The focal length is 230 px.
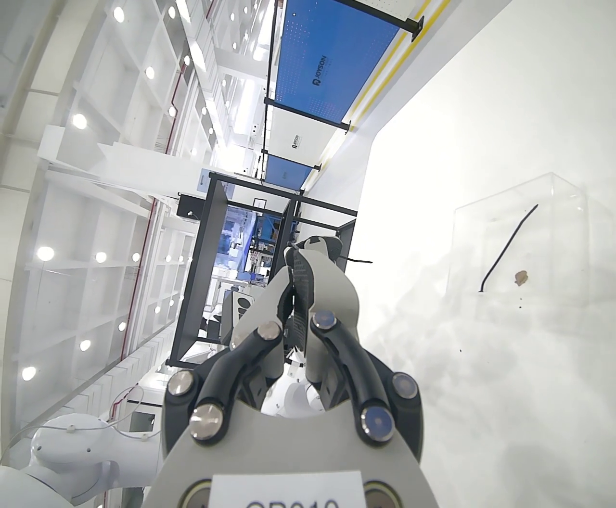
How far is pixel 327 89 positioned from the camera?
7.406 ft

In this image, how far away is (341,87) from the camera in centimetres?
220.3

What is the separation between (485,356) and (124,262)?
5.307 meters

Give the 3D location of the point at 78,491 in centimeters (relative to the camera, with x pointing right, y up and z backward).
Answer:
(-36.0, -37.0, -33.4)

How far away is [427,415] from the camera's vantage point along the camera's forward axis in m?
0.269

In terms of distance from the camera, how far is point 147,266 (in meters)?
4.563

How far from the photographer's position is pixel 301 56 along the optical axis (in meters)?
1.945

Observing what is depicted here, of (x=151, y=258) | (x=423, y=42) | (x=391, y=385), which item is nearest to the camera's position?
(x=391, y=385)

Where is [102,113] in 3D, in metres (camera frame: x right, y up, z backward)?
(-2.729, 2.058, -2.929)

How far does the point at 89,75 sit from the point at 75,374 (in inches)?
170.37

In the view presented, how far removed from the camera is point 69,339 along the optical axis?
3.311m

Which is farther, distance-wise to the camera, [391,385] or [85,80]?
[85,80]

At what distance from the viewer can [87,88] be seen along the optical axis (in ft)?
8.549

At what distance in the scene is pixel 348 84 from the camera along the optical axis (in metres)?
2.153

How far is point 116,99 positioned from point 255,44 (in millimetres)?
2998

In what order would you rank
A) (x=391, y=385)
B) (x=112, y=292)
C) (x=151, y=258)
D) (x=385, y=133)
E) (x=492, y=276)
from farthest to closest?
(x=151, y=258) > (x=112, y=292) > (x=385, y=133) > (x=492, y=276) > (x=391, y=385)

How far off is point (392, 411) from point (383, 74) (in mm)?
2702

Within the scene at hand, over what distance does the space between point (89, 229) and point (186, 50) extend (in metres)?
3.709

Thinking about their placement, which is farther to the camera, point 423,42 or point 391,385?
point 423,42

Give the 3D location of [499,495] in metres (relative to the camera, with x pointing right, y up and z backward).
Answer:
(0.167, -0.193, -0.172)

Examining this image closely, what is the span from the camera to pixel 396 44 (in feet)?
5.578

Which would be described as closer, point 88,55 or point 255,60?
point 88,55

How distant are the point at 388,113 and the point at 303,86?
39.34 inches
